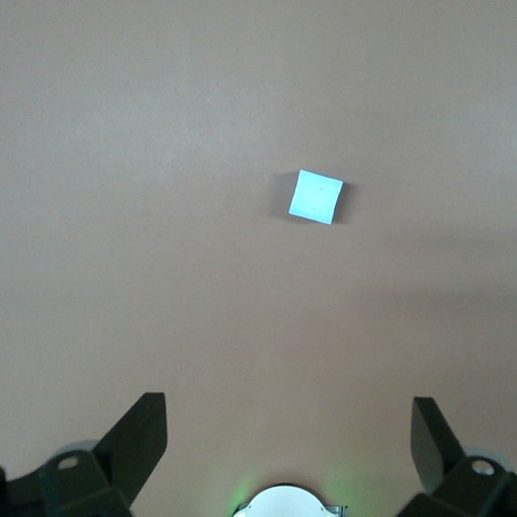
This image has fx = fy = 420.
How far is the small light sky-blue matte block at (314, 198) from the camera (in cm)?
56.0
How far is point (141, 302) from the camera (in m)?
0.657
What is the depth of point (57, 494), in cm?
9.6
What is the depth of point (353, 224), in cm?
62.9
